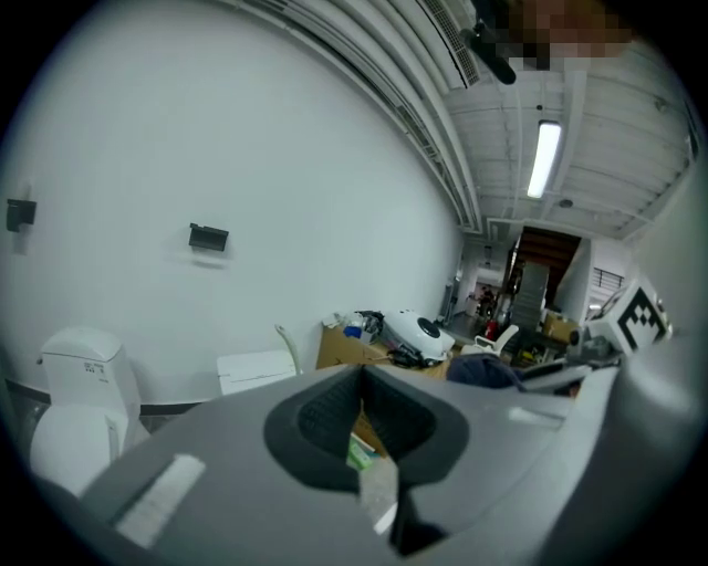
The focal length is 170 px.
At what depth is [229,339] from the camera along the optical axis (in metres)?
0.782

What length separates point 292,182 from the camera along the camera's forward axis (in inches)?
33.58

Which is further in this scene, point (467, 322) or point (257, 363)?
point (467, 322)

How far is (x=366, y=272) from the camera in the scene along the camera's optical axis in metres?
1.460

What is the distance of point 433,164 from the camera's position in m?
1.696

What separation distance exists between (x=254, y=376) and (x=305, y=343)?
0.522 meters

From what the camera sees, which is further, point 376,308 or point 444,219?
point 444,219

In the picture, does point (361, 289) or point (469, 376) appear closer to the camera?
point (469, 376)

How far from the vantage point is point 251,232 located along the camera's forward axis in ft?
2.537

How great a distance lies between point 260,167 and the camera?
27.89 inches

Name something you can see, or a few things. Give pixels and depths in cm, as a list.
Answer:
- toilet brush (291, 349): 44.2 cm

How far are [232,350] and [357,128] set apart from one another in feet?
5.823

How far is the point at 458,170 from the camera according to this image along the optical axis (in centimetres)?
172.6

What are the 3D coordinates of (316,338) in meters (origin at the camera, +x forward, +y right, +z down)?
(1.230, -0.303, 0.431)

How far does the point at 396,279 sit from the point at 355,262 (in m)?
0.691

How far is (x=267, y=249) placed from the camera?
2.795 ft

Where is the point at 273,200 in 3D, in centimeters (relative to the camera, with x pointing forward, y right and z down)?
(80.9, -45.2, -45.1)

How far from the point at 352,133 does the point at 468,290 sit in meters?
4.879
